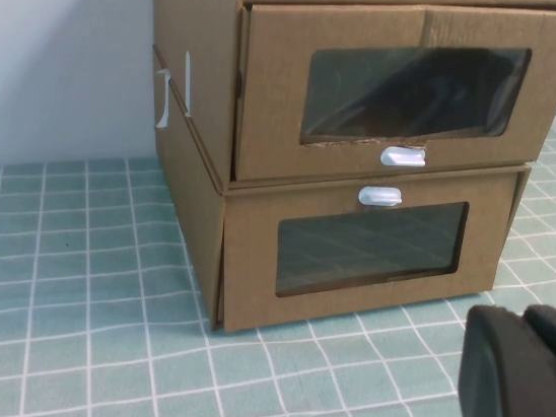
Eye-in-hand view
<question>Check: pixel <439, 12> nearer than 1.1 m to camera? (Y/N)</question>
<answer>Y</answer>
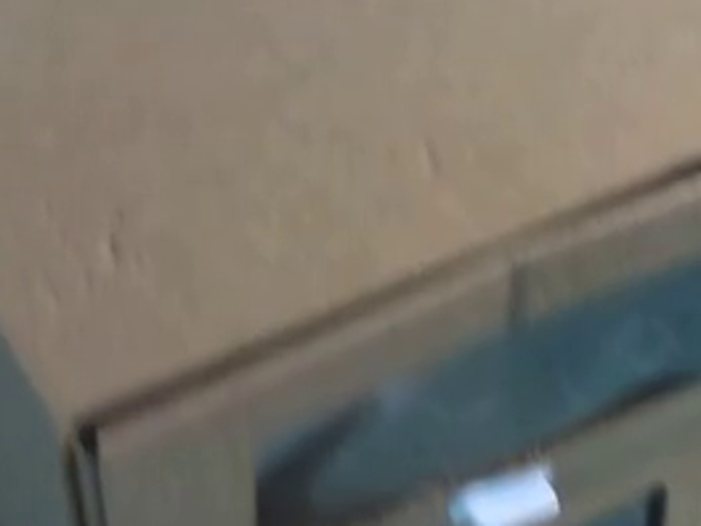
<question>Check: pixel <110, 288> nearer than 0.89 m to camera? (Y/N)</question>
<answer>Y</answer>
